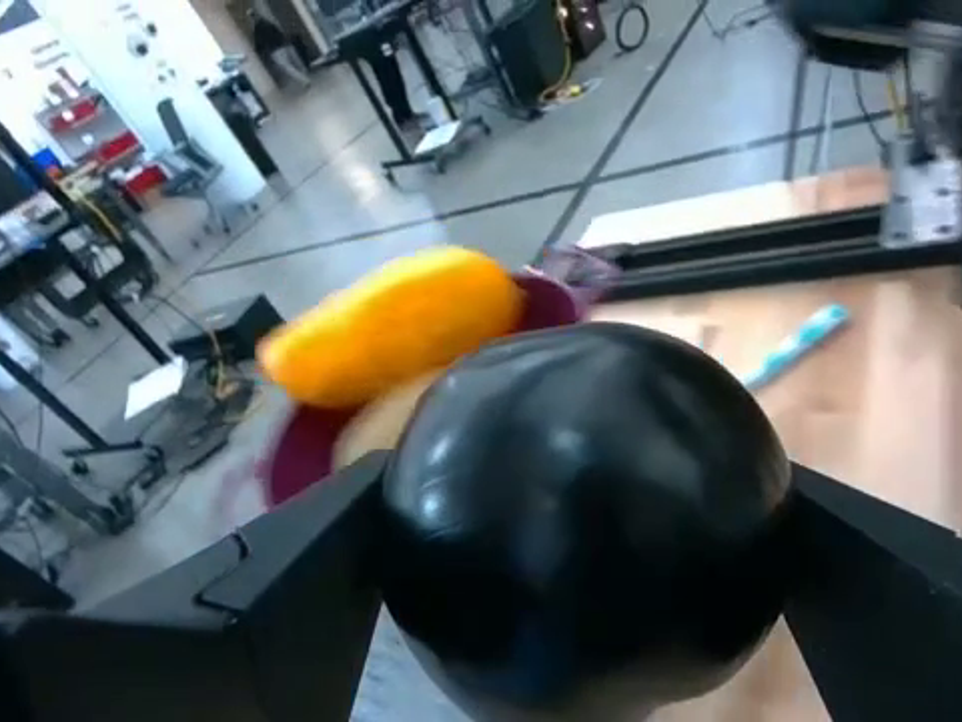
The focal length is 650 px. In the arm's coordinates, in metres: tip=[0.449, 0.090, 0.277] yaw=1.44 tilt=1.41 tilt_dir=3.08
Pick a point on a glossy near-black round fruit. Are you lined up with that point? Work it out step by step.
Glossy near-black round fruit: pixel (582, 526)
Where the gripper would land if lowered straight down: (576, 480)
Gap right in the image ≈ 0.004 m
Gap up in the image ≈ -0.031 m
Image right, in the arm's axes = (cos(yaw), sin(yaw)) = (cos(1.44), sin(1.44)) = (0.130, 0.991)
Image up, in the arm's axes = (-sin(yaw), cos(yaw)) = (-0.991, 0.130)
Move = gap right × image right + gap up × image up = 0.004 × (0.130, 0.991) + (-0.031) × (-0.991, 0.130) = (0.031, 0.000) m
Target = tip + move = (0.449, 0.090) + (0.031, 0.000) = (0.480, 0.090) m
Length of the move = √(0.031² + 0.000²) = 0.031 m
Lined up (within 0.02 m)? 0.031 ≥ 0.02, so no
